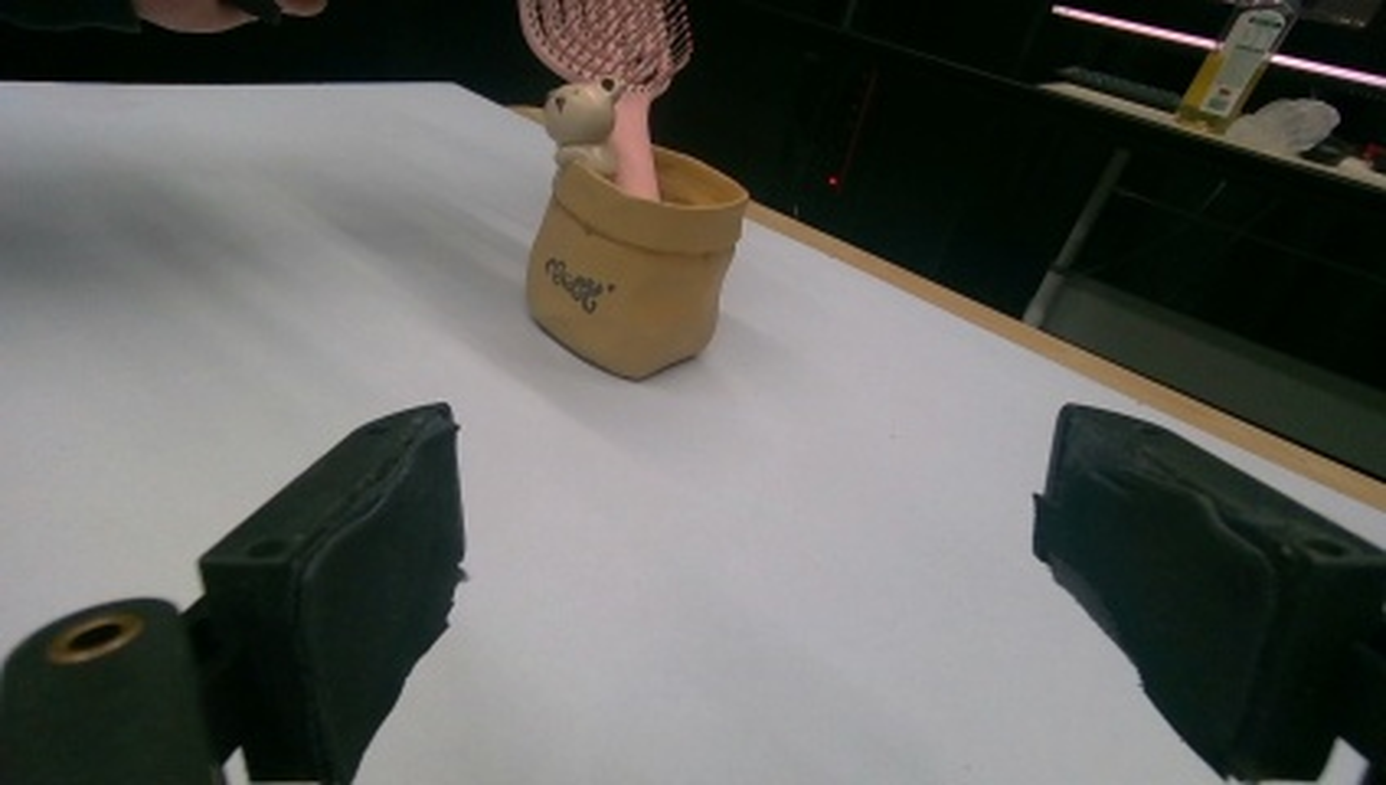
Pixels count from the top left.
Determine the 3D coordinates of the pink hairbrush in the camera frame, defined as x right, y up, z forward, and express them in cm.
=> (-2.9, 15.0, 30.2)
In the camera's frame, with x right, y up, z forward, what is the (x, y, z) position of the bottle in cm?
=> (78.6, 44.6, 104.1)
